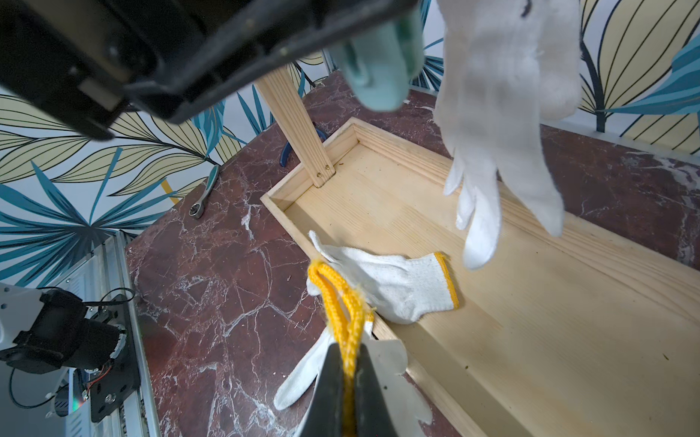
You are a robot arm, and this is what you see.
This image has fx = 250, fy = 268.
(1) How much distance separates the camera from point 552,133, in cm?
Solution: approx. 40.9 centimeters
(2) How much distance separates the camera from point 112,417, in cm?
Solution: approx. 37.3 centimeters
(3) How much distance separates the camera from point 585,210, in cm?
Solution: approx. 33.2 centimeters
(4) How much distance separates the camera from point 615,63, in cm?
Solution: approx. 34.4 centimeters
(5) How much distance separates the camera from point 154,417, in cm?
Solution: approx. 35.8 centimeters
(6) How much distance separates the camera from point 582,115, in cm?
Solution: approx. 41.0 centimeters
